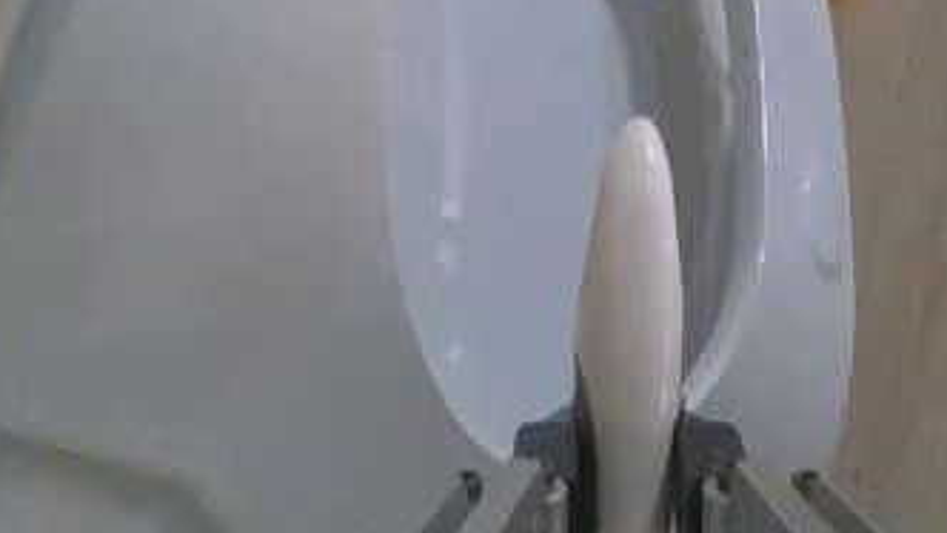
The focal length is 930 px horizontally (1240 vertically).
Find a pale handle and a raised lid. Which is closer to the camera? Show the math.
Pale handle: at (631, 320), depth ~ 19.5 cm
Raised lid: at (215, 152), depth ~ 27.6 cm
Comparison: 19.5 < 27.6
Answer: pale handle
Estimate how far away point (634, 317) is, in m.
0.195
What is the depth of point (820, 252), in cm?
46.7
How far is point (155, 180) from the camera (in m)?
0.267
